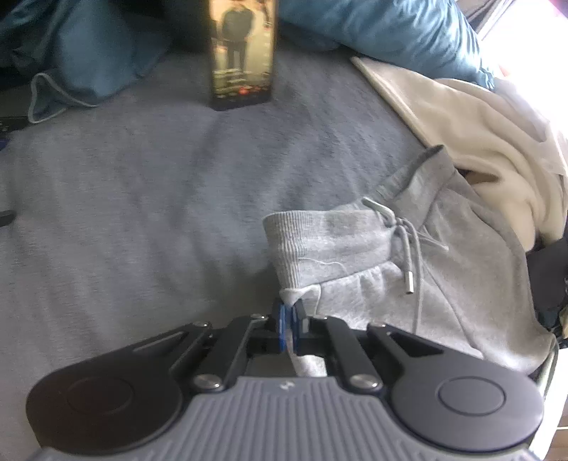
1. Which one is closer up, the spot at pixel <466, 387> or the spot at pixel <334, 337>?
the spot at pixel <466, 387>
2. Which one is closer up, the spot at pixel <402, 49> or the spot at pixel <85, 293>?
the spot at pixel <85, 293>
3. Which one is closer up, the spot at pixel <169, 126> or the spot at pixel <278, 243>?
the spot at pixel <278, 243>
4. depth of the spot at pixel <285, 253>
Roughly is fine.
158 mm
5. Calculate the distance from the spot at pixel <466, 387> to the spot at pixel <402, 49>. Roughly is fine.
495 mm
6. The spot at pixel <285, 253> is how far from the spot at pixel <334, 337>? Roughly is fine.
78 mm
7. Estimate, in the real 3D scene, the distance from the spot at pixel <278, 243> to the spot at pixel <85, 293>. Roughly is fine.
168 mm
